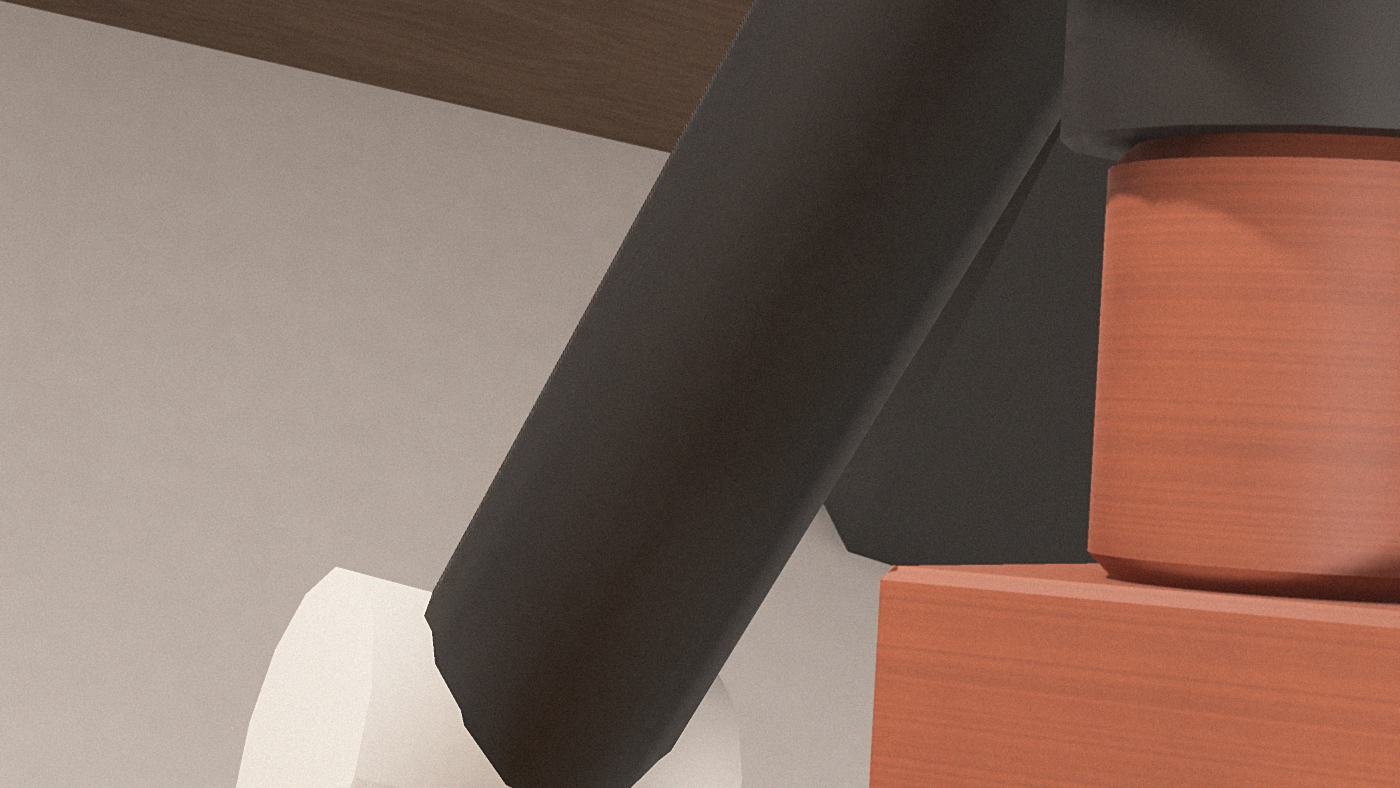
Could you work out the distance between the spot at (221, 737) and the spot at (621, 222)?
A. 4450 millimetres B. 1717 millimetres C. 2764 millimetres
B. 1717 millimetres

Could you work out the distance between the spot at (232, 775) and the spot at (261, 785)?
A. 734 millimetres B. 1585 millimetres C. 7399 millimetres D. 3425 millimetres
B. 1585 millimetres

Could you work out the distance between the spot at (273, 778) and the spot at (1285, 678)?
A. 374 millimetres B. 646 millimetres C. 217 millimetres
A. 374 millimetres

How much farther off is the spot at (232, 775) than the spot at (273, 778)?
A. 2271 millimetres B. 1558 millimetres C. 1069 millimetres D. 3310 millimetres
B. 1558 millimetres

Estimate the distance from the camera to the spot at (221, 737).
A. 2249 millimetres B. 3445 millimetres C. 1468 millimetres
A. 2249 millimetres

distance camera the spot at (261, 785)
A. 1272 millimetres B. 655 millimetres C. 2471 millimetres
B. 655 millimetres

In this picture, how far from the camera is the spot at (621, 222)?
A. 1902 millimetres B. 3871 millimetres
B. 3871 millimetres

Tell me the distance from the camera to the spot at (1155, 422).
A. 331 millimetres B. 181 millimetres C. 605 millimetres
A. 331 millimetres

